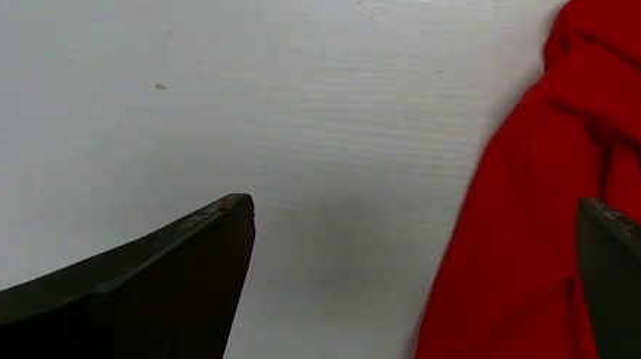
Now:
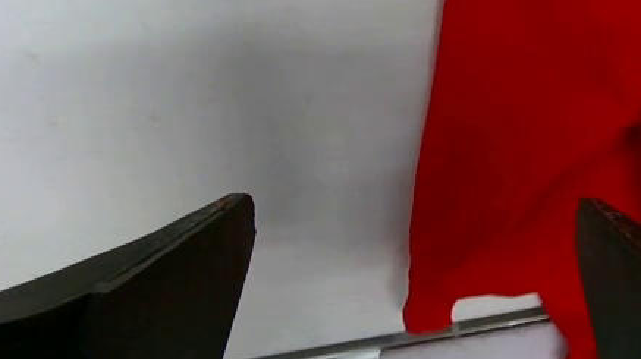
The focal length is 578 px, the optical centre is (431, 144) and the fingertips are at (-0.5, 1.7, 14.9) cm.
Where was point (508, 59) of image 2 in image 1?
[501, 224]
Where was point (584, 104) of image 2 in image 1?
[543, 259]
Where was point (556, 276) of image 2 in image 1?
out of view
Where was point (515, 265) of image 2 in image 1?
out of view
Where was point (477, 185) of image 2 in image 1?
[471, 301]
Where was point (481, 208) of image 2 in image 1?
[471, 319]
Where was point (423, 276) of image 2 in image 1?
out of view
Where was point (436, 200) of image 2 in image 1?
[442, 307]
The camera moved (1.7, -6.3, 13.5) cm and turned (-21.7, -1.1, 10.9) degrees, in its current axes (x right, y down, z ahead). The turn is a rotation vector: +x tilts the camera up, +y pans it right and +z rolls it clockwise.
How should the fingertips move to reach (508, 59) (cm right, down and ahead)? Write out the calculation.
In image 1: (501, 224)
Lens distortion: small
Corrected for the turn = (501, 224) rotated by (21.7, 1.1, -10.9) degrees = (507, -13)
Shift in y = -13 - 59 = -72 px
Pixels from centre = -13 - 144 = -157 px
Depth = (focal length · move down - pixels from centre · move ahead) / shift = (578 · (-6.3) - (-157) · 13.5) / (-72) = (-3641.4 - (-2119.5)) / (-72) = -1521.9 / (-72) = 21.1 cm
Right of the camera = (x - centre x) · depth / focal length = (508 - 431) · 21.1 / 578 = 2.8 cm
Down from the camera = (y - centre y) · depth / focal length = (59 - 144) · 21.1 / 578 = -3.1 cm
From the fingertips = (right, down, depth) - fingertips = (2.8, -3.1, 21.1) - (-0.5, 1.7, 14.9) = (3.3, -4.8, 6.2) cm
Between the fingers? no
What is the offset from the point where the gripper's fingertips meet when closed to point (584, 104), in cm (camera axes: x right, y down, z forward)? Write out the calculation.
In image 1: (543, 259)
Lens distortion: small
Corrected for the turn = (543, 259) rotated by (21.7, 1.1, -10.9) degrees = (554, 14)
Shift in y = 14 - 104 = -90 px
Pixels from centre = 14 - 144 = -130 px
Depth = (focal length · move down - pixels from centre · move ahead) / shift = (578 · (-6.3) - (-130) · 13.5) / (-90) = (-3641.4 - (-1755)) / (-90) = -1886.4 / (-90) = 21.0 cm
Right of the camera = (x - centre x) · depth / focal length = (584 - 431) · 21.0 / 578 = 5.6 cm
Down from the camera = (y - centre y) · depth / focal length = (104 - 144) · 21.0 / 578 = -1.5 cm
From the fingertips = (right, down, depth) - fingertips = (5.6, -1.5, 21.0) - (-0.5, 1.7, 14.9) = (6.1, -3.2, 6.1) cm
Between the fingers? no
